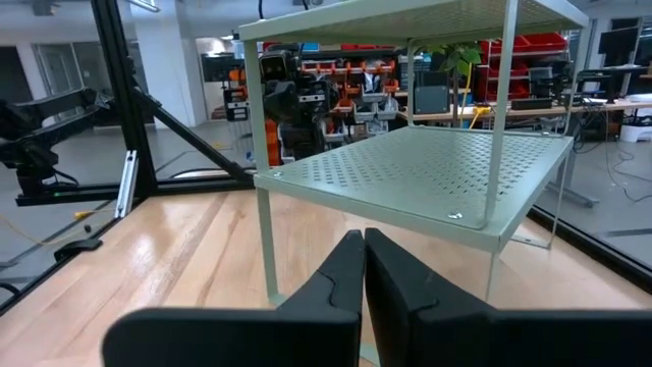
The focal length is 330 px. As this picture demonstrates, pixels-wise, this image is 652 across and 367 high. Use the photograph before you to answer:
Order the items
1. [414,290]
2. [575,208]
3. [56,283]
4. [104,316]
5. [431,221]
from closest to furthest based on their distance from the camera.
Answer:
1. [414,290]
2. [431,221]
3. [104,316]
4. [56,283]
5. [575,208]

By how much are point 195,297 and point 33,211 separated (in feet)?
12.437

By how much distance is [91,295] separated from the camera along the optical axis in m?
0.417

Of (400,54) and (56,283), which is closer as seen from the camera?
(56,283)

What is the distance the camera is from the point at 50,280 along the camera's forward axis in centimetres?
45.2

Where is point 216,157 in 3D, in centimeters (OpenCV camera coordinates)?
(-25.8, -6.4, 76.3)

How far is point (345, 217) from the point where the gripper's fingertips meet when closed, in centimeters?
49.8

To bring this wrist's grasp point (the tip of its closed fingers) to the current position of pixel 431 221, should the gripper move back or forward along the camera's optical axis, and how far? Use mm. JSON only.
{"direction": "forward", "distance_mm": 105}

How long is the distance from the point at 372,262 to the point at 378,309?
12 millimetres

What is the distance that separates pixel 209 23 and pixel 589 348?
477.3 cm

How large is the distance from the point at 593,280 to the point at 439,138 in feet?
0.825

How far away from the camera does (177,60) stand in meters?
4.148

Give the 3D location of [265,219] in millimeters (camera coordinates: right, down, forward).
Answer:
(-68, 37, 357)

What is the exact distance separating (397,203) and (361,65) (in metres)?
2.566

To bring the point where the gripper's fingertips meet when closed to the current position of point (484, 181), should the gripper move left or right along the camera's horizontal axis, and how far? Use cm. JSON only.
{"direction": "right", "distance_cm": 12.2}

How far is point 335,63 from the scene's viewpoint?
8.603 feet

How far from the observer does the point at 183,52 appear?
4.134 metres

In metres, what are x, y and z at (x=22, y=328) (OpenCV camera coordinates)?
(-0.338, 0.159, 0.363)

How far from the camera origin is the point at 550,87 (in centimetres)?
336.6

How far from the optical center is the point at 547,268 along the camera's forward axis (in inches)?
16.49

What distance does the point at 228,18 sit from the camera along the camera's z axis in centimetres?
408.8

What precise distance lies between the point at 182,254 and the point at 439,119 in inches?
95.73

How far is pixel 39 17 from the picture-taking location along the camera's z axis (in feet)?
12.164

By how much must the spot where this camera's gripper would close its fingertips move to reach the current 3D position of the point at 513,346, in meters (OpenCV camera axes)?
(0.009, -0.002, -0.075)

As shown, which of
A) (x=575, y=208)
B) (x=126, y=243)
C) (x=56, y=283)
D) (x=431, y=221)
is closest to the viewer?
(x=431, y=221)

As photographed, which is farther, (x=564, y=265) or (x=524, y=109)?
(x=524, y=109)
